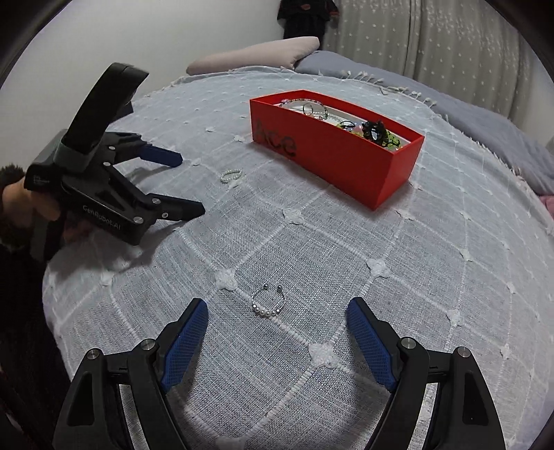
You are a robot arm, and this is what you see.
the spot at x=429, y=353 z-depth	5.9 centimeters.
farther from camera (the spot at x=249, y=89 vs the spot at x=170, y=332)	The spot at x=249, y=89.
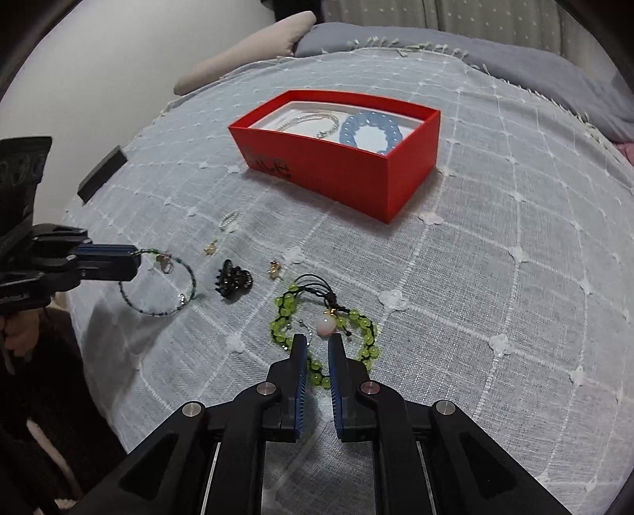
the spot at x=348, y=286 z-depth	14.8 centimeters.
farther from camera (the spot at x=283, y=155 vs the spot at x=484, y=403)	The spot at x=283, y=155.
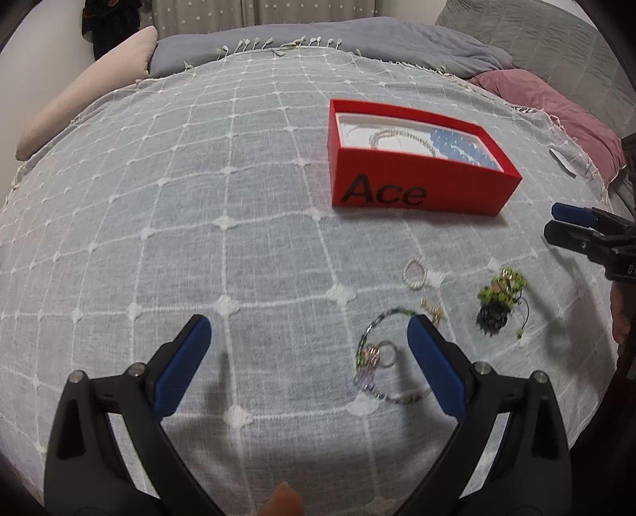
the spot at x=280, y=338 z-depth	13.6 centimeters.
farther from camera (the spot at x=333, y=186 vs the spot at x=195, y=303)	The spot at x=333, y=186.
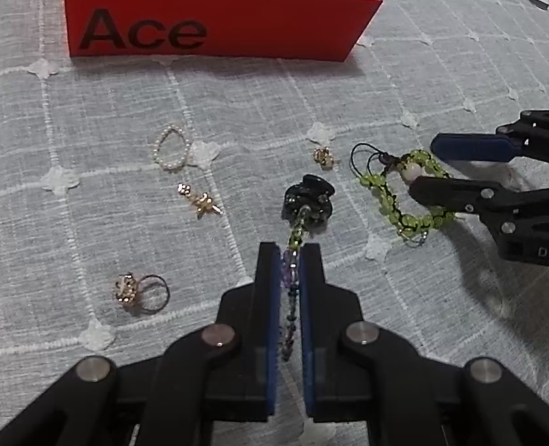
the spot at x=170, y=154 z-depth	18.7 centimeters.
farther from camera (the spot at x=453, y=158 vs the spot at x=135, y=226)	The spot at x=453, y=158.
